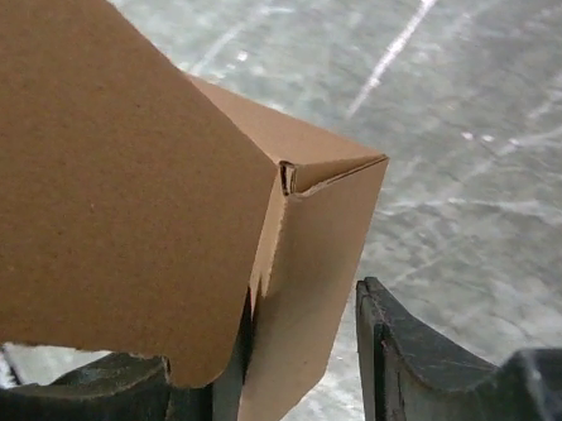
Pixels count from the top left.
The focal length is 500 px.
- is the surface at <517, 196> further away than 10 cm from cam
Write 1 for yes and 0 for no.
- 1
